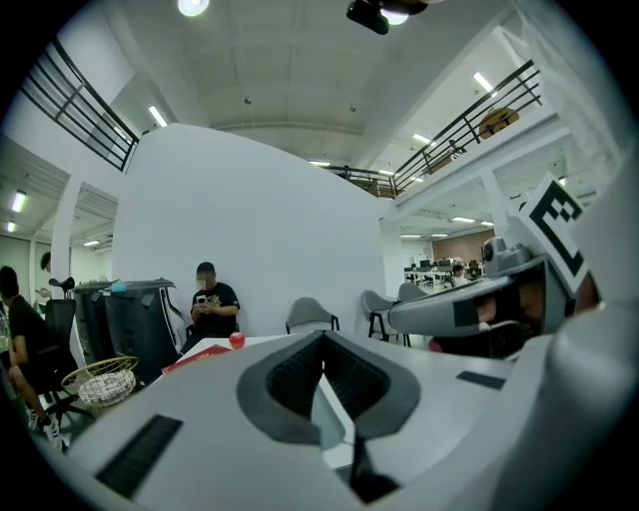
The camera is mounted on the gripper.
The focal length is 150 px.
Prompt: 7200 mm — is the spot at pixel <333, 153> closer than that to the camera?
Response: Yep.

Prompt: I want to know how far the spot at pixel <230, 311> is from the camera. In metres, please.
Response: 1.256 m.

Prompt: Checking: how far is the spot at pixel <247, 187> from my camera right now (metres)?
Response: 1.576 m.

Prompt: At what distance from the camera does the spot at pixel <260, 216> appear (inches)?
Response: 62.2 in.

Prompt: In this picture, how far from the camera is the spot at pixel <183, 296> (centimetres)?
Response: 130.2 cm.

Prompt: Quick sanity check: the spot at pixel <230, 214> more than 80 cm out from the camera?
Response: Yep.

